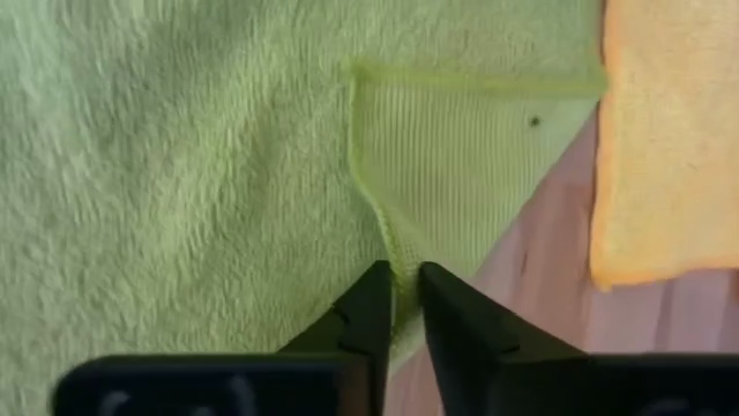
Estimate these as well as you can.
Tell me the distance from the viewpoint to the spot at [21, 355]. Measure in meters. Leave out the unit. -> 0.088
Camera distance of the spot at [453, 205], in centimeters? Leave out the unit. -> 12.2
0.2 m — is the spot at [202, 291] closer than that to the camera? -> yes
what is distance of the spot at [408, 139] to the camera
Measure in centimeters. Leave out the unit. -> 11.4
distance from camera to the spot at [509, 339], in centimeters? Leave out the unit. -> 6.2
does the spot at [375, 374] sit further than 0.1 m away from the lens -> no
